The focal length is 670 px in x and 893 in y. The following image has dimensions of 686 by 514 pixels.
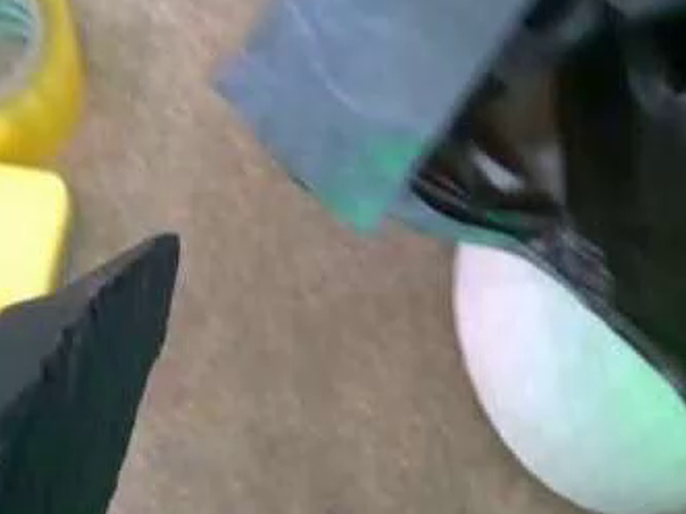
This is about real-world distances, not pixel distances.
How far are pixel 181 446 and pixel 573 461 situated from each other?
227 mm

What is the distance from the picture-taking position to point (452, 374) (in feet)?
1.426

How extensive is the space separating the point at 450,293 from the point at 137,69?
257 millimetres

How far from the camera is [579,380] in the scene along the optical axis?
0.315 metres

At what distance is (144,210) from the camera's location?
46.0cm

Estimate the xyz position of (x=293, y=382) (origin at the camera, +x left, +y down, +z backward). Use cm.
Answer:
(3.0, 5.9, -42.5)

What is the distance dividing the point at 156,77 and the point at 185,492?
228mm

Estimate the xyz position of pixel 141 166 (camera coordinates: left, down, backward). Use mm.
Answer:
(137, -46, -471)

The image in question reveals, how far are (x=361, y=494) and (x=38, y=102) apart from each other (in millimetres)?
278

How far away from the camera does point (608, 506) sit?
1.256ft

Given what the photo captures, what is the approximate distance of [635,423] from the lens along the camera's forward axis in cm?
30.8

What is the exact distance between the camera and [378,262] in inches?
18.15

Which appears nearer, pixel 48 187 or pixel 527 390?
pixel 527 390

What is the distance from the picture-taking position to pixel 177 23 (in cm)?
51.6

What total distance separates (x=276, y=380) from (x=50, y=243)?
151 mm

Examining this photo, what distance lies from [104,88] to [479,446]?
0.321 metres

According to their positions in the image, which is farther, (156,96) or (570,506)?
(156,96)

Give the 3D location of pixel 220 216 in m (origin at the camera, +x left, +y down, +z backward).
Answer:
(0.082, -0.020, -0.463)

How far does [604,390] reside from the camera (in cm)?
30.6

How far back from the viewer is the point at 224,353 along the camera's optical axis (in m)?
0.429

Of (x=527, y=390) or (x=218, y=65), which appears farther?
(x=218, y=65)
